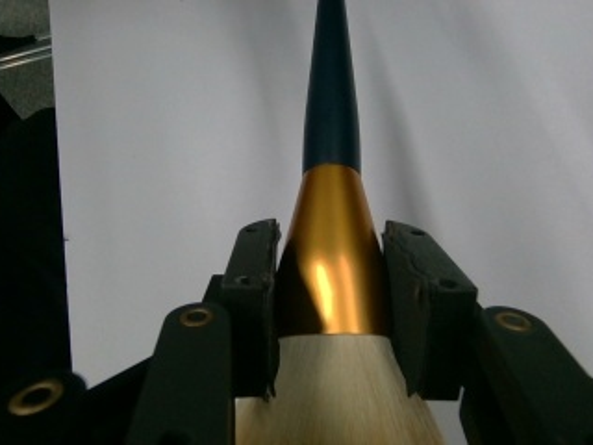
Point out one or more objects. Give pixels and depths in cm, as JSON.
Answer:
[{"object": "brush", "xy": [330, 230], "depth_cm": 8.9}]

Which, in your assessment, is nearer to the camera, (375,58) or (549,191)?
(549,191)

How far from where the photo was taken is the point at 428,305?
0.236ft

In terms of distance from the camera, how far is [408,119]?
0.214 meters

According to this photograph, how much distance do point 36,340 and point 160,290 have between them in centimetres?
14.0

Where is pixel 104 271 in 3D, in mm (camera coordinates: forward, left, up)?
(202, 97, -25)

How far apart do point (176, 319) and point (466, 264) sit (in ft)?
0.507

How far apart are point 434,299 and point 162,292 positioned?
0.155 metres

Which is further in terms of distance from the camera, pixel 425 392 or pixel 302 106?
pixel 302 106

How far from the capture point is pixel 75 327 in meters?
0.194

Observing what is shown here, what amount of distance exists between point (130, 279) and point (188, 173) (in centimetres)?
6.2

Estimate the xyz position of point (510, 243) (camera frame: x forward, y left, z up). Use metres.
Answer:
(0.188, -0.100, -0.010)

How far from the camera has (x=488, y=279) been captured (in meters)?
0.184

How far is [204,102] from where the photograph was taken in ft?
0.753

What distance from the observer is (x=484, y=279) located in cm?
18.4

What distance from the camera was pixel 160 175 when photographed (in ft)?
0.712

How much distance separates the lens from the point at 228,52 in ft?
0.786

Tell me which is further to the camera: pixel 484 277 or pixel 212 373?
pixel 484 277
